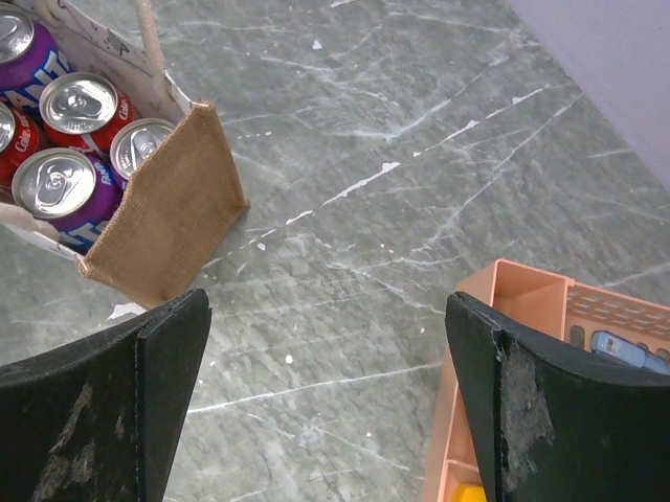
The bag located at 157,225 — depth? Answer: 0.304 meters.
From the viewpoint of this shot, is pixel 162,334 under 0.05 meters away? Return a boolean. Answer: False
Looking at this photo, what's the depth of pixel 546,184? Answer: 0.470 meters.
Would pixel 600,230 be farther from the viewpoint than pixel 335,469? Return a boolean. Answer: True
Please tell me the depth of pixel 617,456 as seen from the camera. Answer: 0.061 meters.
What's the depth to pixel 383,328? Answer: 0.398 meters.
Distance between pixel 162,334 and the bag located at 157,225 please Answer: 0.221 meters.
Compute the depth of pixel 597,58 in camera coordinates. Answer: 0.487 meters.
